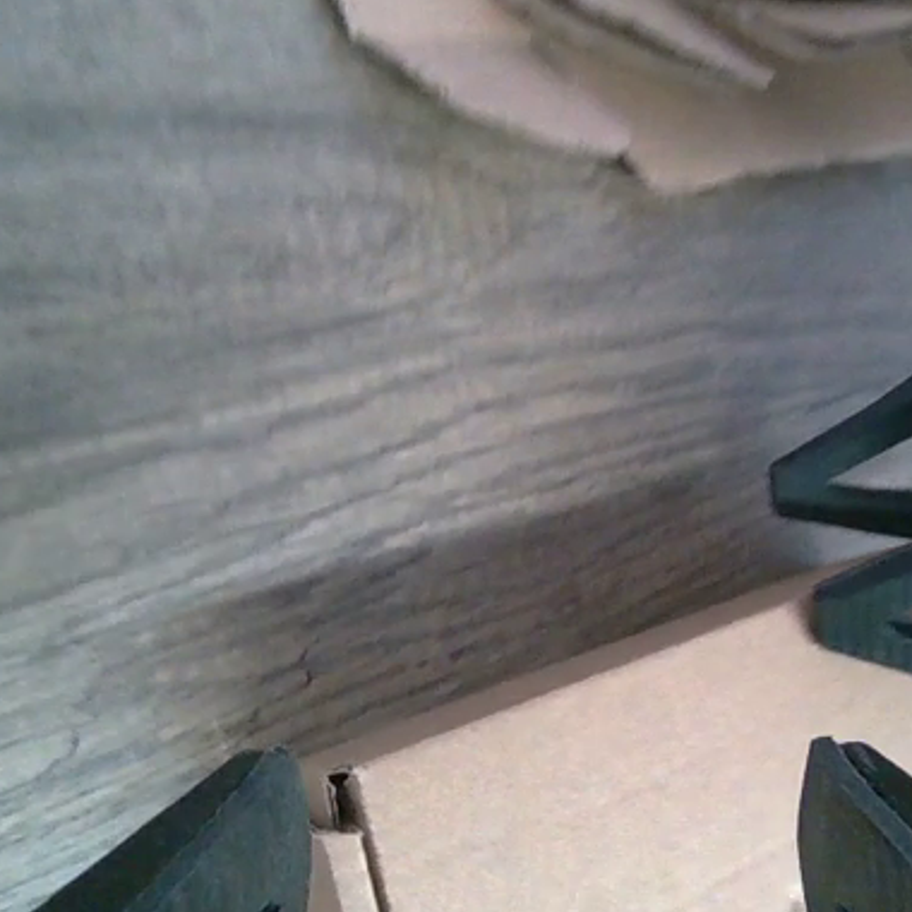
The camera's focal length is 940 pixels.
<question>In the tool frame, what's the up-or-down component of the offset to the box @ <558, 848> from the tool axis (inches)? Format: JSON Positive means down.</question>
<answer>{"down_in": 2.2}</answer>
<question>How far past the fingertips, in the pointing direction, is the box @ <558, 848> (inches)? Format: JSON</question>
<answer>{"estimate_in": 1.8}</answer>
